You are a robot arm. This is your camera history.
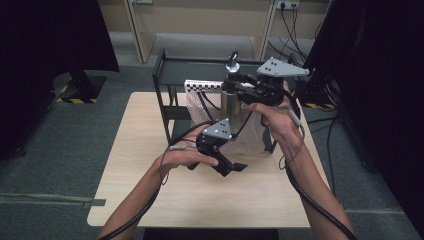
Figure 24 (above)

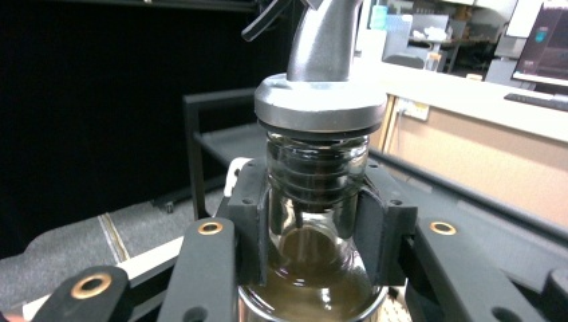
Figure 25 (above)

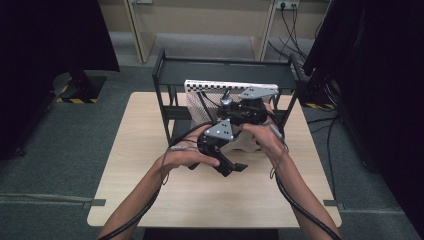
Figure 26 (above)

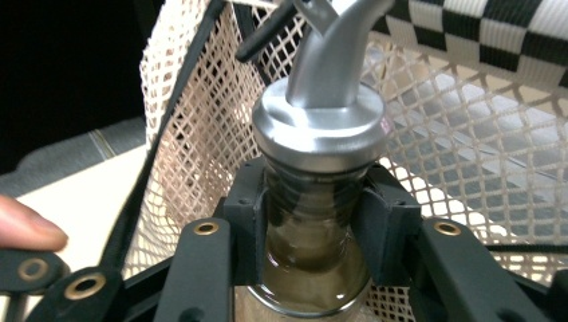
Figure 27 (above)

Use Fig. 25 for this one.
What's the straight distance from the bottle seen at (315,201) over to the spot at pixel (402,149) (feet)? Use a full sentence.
The real-world distance between the bottle seen at (315,201) and the spot at pixel (402,149) is approximately 5.3 ft.
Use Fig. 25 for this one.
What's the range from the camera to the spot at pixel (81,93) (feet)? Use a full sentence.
From the lens, the spot at pixel (81,93) is about 3.6 ft away.
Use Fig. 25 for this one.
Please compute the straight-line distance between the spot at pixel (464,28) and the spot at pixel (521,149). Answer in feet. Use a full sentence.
Between the spot at pixel (464,28) and the spot at pixel (521,149), the distance is 14.1 ft.
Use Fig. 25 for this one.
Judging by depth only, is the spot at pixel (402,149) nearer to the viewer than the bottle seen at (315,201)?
no
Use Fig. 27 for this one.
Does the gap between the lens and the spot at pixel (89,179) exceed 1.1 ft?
yes
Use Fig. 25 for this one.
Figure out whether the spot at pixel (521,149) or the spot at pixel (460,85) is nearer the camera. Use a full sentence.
Of the spot at pixel (460,85) and the spot at pixel (521,149), nearest the camera position is the spot at pixel (521,149).
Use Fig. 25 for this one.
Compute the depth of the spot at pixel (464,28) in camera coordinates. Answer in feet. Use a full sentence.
The distance from the camera to the spot at pixel (464,28) comes out to 14.8 ft.
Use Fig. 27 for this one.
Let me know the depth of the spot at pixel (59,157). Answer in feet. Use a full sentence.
The estimated depth of the spot at pixel (59,157) from the camera is 4.0 ft.
